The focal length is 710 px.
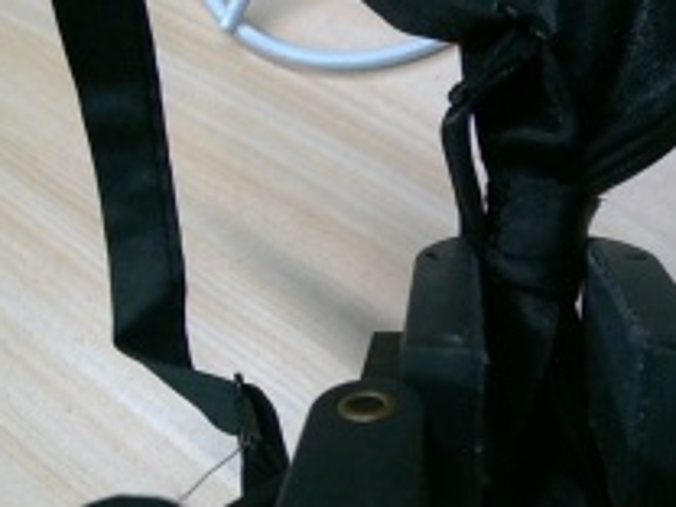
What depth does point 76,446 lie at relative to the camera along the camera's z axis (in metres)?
0.23

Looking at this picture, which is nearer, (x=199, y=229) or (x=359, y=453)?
(x=359, y=453)

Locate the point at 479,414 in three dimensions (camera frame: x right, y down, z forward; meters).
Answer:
(0.015, 0.017, 0.074)

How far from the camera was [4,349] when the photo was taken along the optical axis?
9.86 inches

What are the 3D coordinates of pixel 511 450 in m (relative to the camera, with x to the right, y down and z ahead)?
(0.023, 0.026, 0.089)

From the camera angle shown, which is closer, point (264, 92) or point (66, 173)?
point (264, 92)

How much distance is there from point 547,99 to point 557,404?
4.0 cm

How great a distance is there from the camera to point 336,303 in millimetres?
209

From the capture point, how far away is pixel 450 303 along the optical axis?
8.3 centimetres

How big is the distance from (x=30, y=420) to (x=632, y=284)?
0.688ft

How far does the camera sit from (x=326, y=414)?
0.07 metres

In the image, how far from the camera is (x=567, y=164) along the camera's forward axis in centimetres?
8.7

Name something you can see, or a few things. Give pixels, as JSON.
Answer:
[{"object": "neck strap", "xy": [115, 128]}, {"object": "black bow tie", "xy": [596, 60]}]

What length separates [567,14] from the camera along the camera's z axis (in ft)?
0.28

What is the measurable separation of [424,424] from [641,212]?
0.446 feet

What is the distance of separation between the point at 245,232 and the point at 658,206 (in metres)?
0.12

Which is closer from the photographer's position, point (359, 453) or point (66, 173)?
point (359, 453)

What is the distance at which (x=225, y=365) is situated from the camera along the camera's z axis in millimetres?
218
